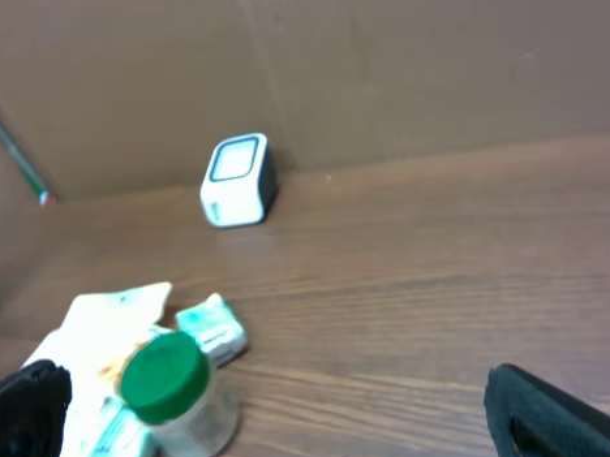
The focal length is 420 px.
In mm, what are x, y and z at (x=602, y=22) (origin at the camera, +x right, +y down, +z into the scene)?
(323, -224, 470)

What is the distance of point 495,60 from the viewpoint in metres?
0.523

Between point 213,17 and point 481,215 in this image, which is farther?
point 213,17

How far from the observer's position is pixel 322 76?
1.977 feet

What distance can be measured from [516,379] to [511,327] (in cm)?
29.6

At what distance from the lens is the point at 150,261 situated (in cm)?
60.5

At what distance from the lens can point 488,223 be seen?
1.508 feet

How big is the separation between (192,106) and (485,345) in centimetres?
57.9

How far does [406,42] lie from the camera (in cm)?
54.2

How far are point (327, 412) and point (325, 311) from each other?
0.357ft

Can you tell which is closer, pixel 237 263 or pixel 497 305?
pixel 497 305

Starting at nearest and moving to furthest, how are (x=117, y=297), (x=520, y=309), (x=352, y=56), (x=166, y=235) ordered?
(x=520, y=309), (x=117, y=297), (x=352, y=56), (x=166, y=235)

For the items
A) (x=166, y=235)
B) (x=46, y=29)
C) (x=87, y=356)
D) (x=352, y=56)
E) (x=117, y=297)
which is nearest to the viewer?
(x=87, y=356)

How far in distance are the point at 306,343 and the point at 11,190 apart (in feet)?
3.287

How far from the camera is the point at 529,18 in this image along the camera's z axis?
0.487 metres

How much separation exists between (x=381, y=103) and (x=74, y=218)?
64.2 centimetres

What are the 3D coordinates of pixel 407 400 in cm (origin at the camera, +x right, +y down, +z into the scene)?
(7.7, 13.1, 32.3)

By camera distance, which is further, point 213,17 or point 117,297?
point 213,17

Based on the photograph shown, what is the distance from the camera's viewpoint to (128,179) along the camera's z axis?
88.0 centimetres

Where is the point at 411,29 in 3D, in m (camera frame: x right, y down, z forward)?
(0.132, -0.249, 0.531)

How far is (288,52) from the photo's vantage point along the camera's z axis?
1.959 ft

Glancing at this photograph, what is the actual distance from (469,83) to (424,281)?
28.8cm

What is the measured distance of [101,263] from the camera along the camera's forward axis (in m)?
0.643
